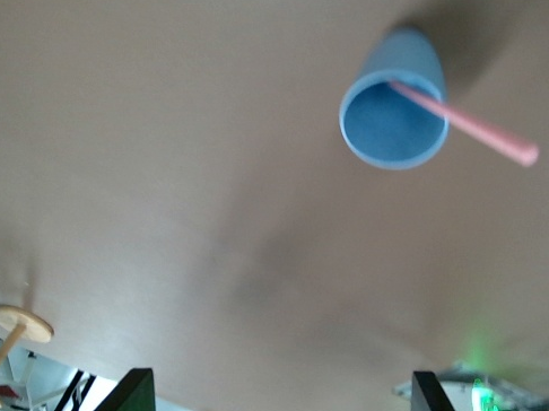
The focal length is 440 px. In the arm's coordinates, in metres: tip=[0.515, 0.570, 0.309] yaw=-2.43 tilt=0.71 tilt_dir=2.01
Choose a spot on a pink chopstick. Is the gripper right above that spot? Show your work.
Pink chopstick: at (465, 121)
Going straight down, the gripper lands at: (379, 43)
Error right in the picture ≈ 0.067 m
Error up in the picture ≈ 0.011 m (measured in the arm's xy plane; from this camera angle, the point appears below the landing spot)
Picture right, in the arm's axes = (cos(yaw), sin(yaw)) = (cos(-2.43), sin(-2.43)) = (-0.757, -0.653)
Picture up, in the arm's axes = (-sin(yaw), cos(yaw)) = (0.653, -0.757)
Move = error right · picture right + error up · picture up = 0.067 · (-0.757, -0.653) + 0.011 · (0.653, -0.757) = (-0.044, -0.052) m
New position = tip + move = (0.515, 0.570) + (-0.044, -0.052) = (0.471, 0.518) m
Distance to move = √((-0.044)² + (-0.052)²) = 0.068 m
Lined up (within 0.02 m)? 0.068 ≥ 0.02, so no
